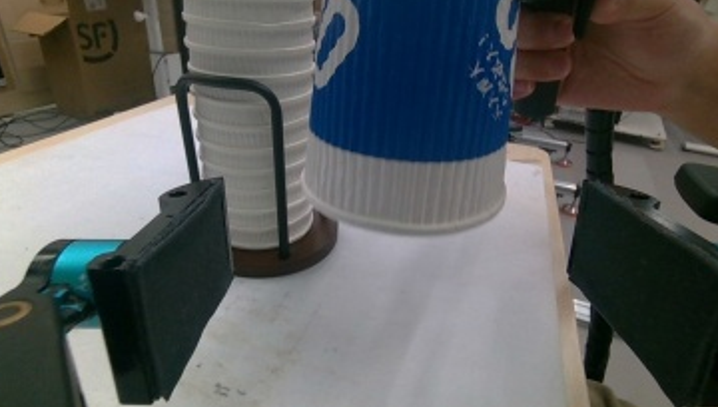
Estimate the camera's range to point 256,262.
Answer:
288 millimeters
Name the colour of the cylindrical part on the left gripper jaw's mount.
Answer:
teal blue
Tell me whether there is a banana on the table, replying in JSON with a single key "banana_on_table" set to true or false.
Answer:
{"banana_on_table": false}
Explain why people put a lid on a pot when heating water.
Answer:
A lid traps heat and steam, so the water boils faster and uses less energy.
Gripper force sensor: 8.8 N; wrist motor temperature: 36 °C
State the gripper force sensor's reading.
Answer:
8.8 N
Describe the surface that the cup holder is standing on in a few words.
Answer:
a white tabletop
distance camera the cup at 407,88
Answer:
115 millimeters
